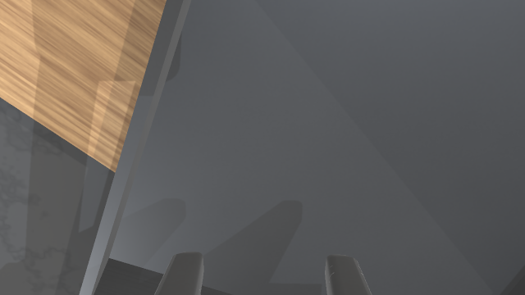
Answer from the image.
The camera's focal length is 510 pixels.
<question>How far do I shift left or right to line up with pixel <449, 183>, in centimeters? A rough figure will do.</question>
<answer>right 5</answer>
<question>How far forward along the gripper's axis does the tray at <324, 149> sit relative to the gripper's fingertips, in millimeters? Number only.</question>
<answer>35</answer>
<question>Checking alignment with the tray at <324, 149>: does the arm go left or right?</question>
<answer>right</answer>
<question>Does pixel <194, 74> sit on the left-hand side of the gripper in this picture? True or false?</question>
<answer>True.</answer>
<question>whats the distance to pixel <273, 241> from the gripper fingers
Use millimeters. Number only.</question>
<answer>41</answer>
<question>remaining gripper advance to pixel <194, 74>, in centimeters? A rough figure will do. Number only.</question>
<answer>4</answer>
